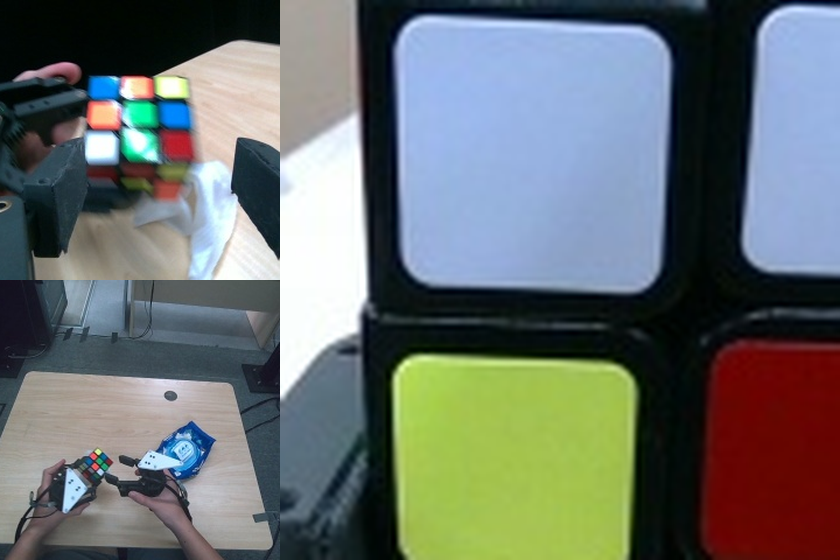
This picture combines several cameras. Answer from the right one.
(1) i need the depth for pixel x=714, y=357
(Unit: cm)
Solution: about 7.4 cm
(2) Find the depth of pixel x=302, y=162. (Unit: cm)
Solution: about 163.4 cm
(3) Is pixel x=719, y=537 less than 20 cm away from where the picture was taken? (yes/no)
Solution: yes
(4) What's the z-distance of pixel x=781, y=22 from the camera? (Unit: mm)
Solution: about 69 mm
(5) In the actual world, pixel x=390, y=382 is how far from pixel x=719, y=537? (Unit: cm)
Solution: about 2.6 cm
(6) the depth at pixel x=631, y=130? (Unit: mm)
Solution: about 71 mm
